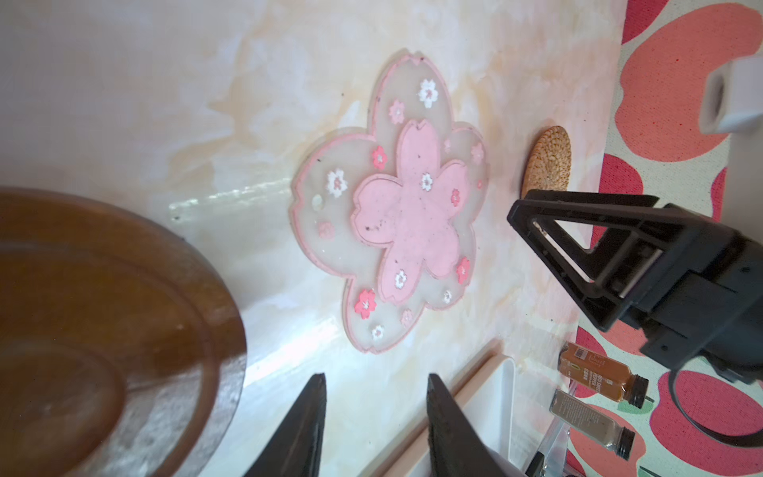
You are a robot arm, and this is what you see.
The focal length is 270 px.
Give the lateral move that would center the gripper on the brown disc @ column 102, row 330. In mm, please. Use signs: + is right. -78
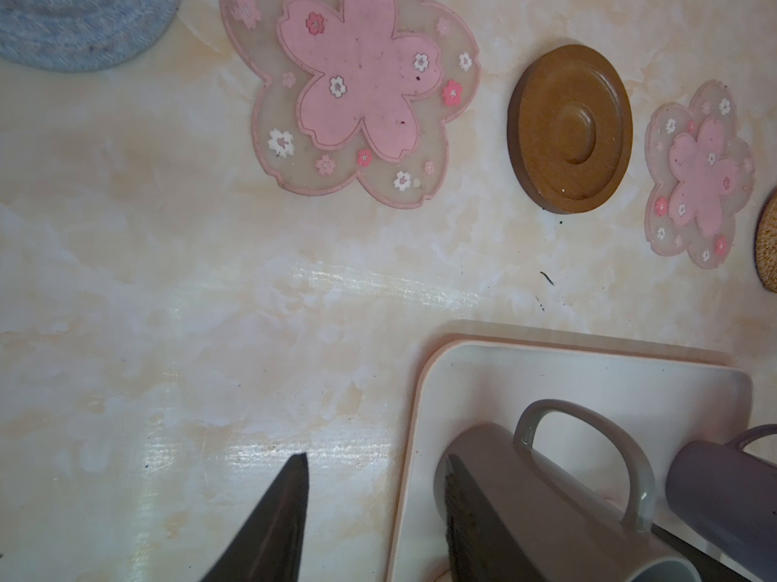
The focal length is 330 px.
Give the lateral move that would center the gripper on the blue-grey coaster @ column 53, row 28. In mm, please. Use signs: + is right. -142
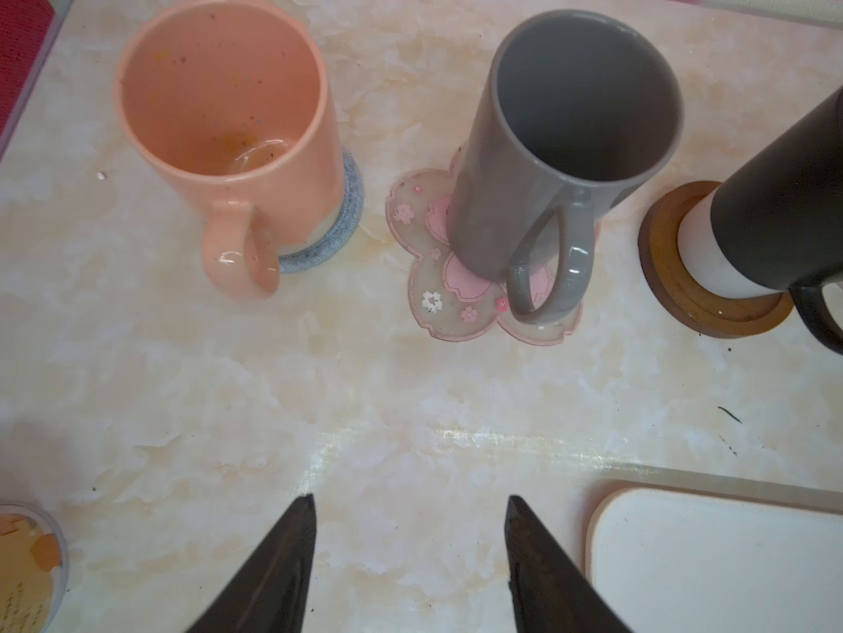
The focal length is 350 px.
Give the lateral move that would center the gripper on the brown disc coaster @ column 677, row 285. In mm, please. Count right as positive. 183
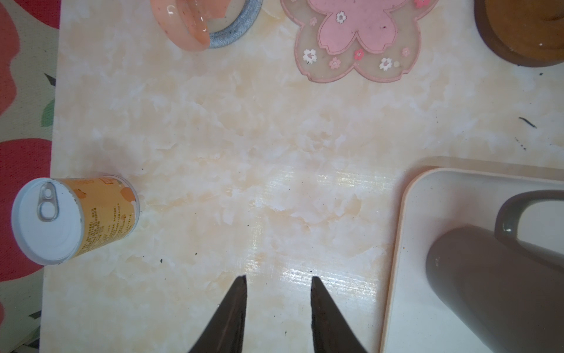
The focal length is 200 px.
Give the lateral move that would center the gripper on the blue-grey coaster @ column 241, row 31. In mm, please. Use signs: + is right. -39
